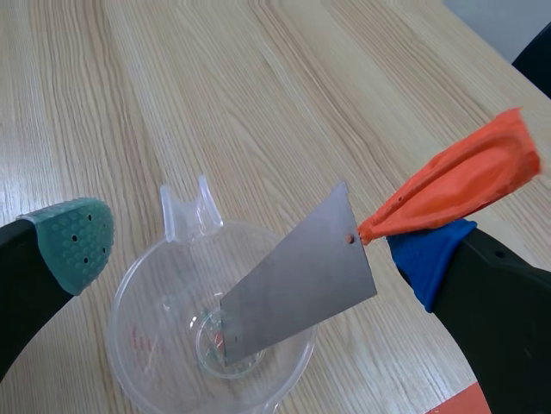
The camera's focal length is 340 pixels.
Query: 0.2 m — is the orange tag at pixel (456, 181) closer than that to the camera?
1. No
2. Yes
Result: 2
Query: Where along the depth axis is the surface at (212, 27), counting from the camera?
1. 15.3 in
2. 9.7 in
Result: 1
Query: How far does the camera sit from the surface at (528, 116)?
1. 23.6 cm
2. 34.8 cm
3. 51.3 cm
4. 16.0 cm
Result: 2
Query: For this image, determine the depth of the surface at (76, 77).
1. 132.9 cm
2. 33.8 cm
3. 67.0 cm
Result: 2
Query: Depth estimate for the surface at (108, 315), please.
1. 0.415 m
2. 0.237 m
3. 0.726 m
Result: 2
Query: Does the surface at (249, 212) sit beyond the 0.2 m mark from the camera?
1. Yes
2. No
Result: 1
